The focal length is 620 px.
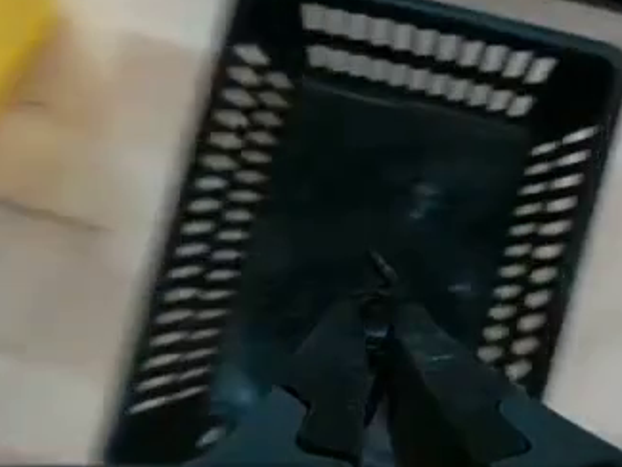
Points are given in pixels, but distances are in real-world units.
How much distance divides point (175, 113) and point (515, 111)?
0.406 ft

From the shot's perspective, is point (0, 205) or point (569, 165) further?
point (0, 205)

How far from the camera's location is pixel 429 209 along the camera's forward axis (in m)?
0.218

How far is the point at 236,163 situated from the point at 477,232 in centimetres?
8.5

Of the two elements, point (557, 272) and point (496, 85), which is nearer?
point (557, 272)

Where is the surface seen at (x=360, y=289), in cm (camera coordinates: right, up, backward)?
(1.8, -2.0, -21.9)

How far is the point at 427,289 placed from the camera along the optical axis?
21.6 centimetres

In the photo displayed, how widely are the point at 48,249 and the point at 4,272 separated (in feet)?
0.065

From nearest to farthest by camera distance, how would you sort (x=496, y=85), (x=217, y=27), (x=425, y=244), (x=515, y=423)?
(x=515, y=423) < (x=496, y=85) < (x=425, y=244) < (x=217, y=27)

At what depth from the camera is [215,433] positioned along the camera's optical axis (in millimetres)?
217

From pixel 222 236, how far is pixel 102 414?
3.42 inches

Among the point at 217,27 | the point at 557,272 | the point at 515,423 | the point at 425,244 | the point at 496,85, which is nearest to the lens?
the point at 515,423

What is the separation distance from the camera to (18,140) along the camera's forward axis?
9.69 inches

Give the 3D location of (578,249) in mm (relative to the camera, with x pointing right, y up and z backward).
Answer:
(72, -4, -165)

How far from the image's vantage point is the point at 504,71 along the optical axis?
18.8cm

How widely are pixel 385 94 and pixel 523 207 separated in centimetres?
6.2

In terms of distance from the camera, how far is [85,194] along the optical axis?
9.48 inches

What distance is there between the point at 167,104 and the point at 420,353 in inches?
7.08

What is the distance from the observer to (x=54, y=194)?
0.795 ft

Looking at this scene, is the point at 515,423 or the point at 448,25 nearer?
the point at 515,423

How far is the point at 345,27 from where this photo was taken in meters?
0.192

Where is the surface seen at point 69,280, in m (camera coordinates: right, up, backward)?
(-0.091, -0.018, -0.239)

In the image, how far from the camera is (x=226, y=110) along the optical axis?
18.6 cm
